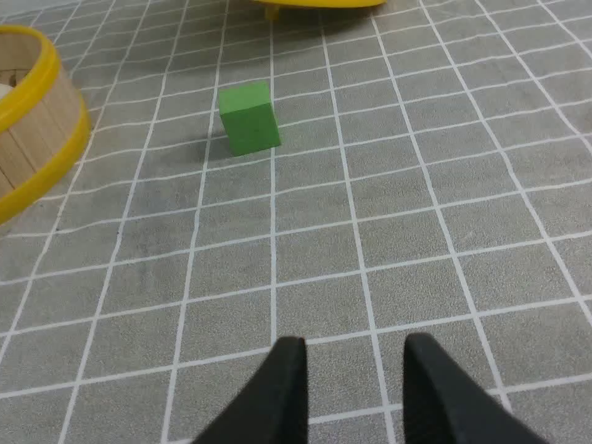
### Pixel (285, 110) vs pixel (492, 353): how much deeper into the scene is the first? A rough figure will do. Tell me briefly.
Around 199 mm deeper.

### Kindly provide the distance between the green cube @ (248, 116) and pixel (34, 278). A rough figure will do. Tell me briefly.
Approximately 170 mm.

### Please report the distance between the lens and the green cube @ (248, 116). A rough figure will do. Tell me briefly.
I'd say 390 mm.

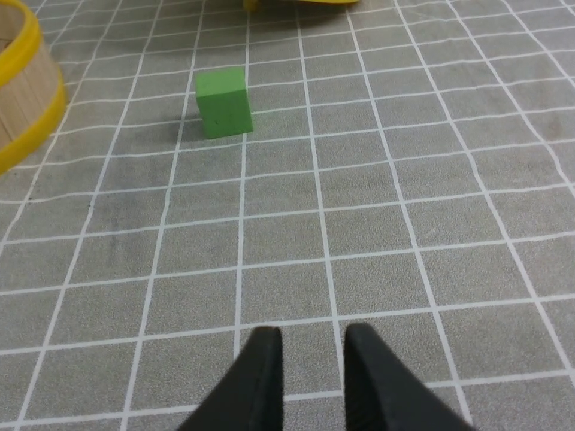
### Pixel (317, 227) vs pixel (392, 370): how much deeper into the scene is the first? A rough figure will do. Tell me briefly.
Around 227 mm deeper.

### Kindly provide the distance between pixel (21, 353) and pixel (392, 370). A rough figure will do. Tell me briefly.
Approximately 241 mm.

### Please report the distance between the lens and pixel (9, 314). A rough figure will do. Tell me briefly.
I'd say 295 mm.

